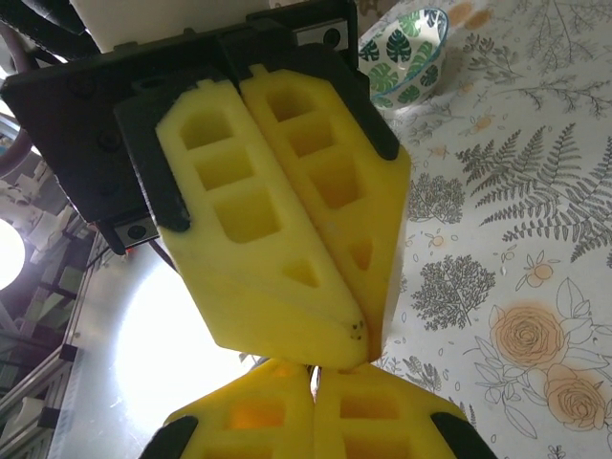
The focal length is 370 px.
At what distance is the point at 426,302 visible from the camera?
28.5 centimetres

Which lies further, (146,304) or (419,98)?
(146,304)

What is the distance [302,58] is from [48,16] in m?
0.112

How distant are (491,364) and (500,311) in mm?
36

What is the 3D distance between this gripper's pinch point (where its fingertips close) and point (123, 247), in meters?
0.083

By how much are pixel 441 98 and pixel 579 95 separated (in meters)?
0.128

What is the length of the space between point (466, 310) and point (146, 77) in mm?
246

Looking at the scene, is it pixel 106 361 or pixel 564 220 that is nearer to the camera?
pixel 564 220

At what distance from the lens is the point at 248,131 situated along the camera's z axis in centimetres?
7.6

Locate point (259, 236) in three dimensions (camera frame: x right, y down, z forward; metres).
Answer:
(-0.010, 0.001, 0.074)

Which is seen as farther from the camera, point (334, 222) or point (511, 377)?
point (511, 377)

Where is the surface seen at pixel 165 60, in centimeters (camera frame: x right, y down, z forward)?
(-3.7, -4.3, 9.5)

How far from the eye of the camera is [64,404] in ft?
2.029

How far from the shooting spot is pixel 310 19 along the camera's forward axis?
4.60 inches

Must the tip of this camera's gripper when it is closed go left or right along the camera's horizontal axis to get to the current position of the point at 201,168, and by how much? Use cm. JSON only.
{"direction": "left", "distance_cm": 2.2}

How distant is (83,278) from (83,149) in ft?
3.101

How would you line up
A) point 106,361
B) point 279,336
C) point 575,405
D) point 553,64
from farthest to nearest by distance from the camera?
point 106,361 > point 553,64 > point 575,405 > point 279,336

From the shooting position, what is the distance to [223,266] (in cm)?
6.2

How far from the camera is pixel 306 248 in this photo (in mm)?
64

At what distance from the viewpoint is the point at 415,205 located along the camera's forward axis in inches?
13.40

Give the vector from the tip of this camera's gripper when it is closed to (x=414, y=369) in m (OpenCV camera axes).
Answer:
(0.074, 0.065, 0.172)

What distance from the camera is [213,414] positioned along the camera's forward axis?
0.209 feet

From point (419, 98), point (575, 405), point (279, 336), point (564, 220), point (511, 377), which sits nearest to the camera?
point (279, 336)

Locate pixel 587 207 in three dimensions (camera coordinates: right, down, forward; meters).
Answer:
(0.184, -0.014, 0.244)

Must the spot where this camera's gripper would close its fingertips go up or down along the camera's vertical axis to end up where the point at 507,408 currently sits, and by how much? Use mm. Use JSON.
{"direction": "down", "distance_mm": 70}

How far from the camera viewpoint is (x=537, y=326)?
0.229 metres

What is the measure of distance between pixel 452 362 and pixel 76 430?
1.875ft
